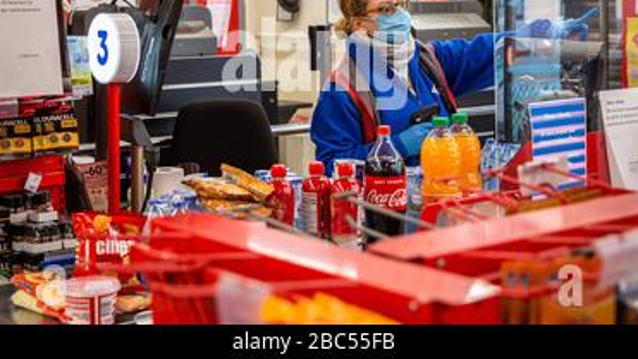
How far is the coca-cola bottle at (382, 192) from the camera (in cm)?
271.5
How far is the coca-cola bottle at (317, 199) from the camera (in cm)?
261.1
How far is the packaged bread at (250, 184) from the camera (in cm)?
271.5
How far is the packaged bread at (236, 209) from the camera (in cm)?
263.3
